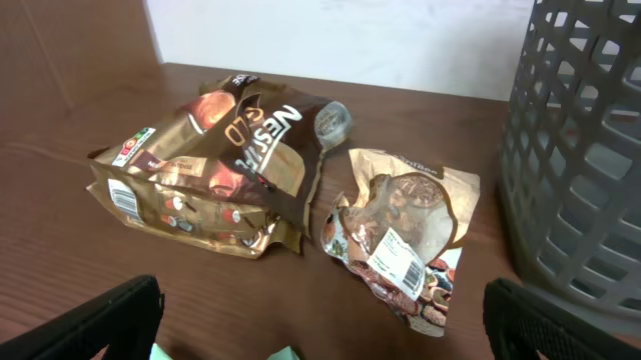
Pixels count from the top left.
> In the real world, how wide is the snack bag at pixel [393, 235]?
128 mm
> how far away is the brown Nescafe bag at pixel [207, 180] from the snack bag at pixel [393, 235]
162 mm
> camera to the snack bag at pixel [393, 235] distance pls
276 mm
